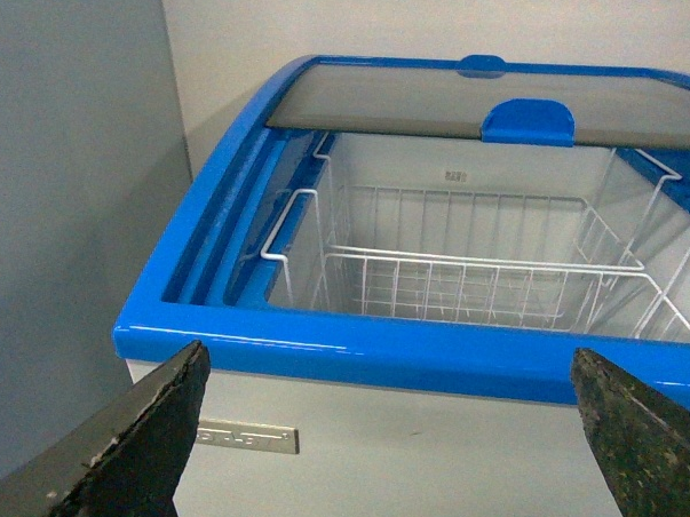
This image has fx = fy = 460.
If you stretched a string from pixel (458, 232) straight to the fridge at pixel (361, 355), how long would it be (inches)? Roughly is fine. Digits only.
22

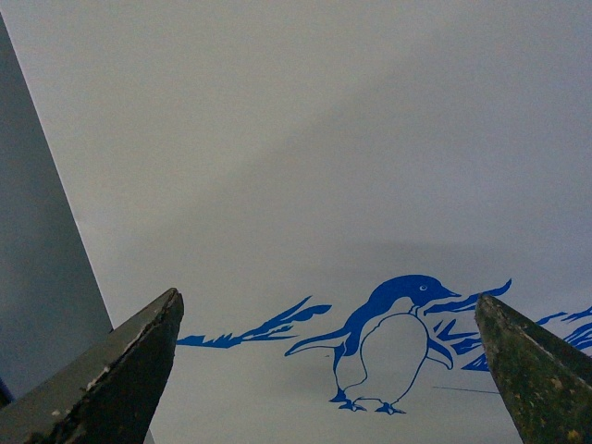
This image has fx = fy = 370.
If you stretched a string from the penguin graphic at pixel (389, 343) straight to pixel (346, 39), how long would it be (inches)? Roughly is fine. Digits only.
7

